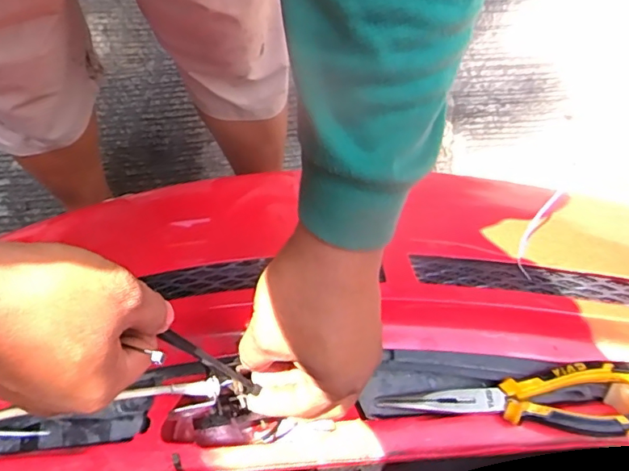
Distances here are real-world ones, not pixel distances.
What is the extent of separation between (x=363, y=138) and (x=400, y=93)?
27mm

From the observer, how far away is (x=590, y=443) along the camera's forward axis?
0.405m

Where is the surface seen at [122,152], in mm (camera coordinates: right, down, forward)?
(-406, -176, 1091)

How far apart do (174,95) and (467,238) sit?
720 mm

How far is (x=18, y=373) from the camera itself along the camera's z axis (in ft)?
0.792

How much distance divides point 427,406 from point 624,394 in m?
0.154

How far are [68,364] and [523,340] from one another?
1.167ft

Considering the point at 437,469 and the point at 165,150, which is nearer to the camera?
the point at 437,469

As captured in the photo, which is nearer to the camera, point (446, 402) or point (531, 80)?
point (446, 402)

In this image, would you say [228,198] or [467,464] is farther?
[228,198]

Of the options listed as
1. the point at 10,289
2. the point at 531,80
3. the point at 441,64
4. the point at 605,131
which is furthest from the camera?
the point at 531,80

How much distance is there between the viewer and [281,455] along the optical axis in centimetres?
40.6

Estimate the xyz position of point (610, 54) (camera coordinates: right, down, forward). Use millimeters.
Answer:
(510, -313, 925)

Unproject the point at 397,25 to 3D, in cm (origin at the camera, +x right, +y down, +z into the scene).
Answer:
(3.6, -9.2, 23.2)

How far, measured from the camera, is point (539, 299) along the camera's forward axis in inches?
17.45

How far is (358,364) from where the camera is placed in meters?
0.306

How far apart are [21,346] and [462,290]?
342mm

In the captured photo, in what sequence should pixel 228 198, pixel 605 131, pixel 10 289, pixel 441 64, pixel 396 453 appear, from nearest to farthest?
1. pixel 10 289
2. pixel 441 64
3. pixel 396 453
4. pixel 228 198
5. pixel 605 131

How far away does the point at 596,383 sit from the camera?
0.430 meters

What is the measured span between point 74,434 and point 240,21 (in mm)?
425

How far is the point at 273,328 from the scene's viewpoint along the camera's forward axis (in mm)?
300

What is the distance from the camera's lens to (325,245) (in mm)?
281

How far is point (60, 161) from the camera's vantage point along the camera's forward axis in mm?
821
